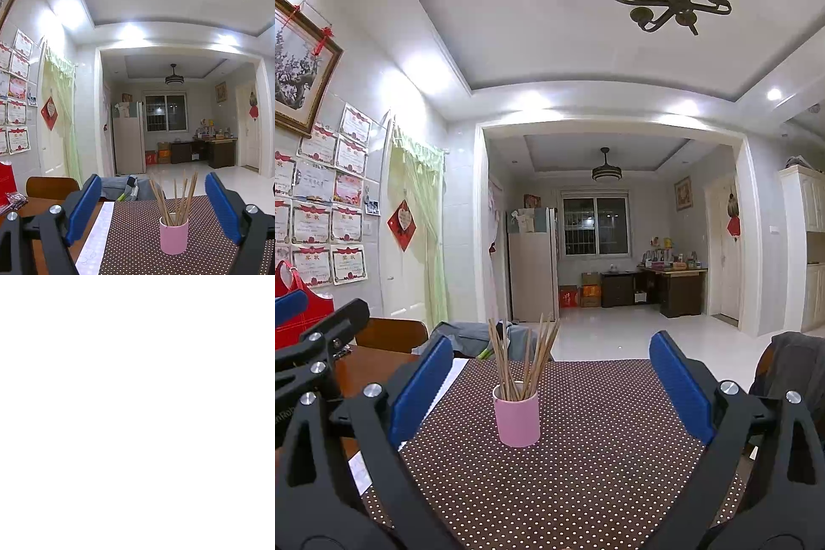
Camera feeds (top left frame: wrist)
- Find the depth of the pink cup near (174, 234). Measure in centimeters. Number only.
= 37
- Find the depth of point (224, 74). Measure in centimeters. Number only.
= 378
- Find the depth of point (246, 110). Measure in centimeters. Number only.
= 325
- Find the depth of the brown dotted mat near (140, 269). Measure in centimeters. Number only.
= 33
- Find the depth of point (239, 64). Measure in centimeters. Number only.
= 305
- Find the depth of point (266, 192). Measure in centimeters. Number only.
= 180
